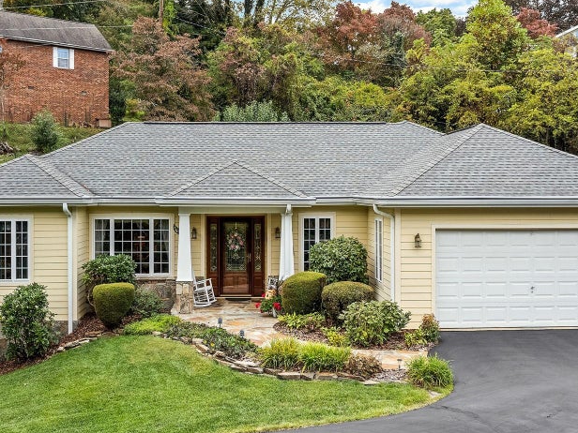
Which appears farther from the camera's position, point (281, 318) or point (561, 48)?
point (561, 48)

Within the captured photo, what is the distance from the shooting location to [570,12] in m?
49.5

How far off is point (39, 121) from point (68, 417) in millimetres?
19638

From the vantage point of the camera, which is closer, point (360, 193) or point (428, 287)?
point (428, 287)

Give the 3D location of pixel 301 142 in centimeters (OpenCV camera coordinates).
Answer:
(40, -251, 1925)

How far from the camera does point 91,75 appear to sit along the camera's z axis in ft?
103

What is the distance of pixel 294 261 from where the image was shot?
51.3ft

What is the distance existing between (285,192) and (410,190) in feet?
11.4

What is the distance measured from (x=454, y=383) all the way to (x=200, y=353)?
4.67 metres

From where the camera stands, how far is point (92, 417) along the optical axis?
7.89 meters

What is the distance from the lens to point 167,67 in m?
28.2

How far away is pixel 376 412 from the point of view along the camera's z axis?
7672 millimetres

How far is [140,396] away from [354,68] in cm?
3140

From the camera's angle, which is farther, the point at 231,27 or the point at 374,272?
the point at 231,27

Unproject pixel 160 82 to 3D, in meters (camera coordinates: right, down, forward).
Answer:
(-6.49, -6.69, 27.65)

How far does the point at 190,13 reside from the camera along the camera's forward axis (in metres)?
37.2

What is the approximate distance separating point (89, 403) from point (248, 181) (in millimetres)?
8078

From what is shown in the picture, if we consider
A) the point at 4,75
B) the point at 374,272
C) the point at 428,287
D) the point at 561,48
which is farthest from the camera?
the point at 561,48

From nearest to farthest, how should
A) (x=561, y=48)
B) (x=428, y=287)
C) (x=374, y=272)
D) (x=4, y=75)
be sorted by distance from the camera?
(x=428, y=287), (x=374, y=272), (x=4, y=75), (x=561, y=48)

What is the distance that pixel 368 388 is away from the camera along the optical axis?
8.67 meters

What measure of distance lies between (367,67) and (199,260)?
24188 millimetres

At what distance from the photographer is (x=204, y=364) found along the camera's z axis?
31.9ft

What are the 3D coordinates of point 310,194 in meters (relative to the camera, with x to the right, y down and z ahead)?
(0.57, -0.58, 15.57)
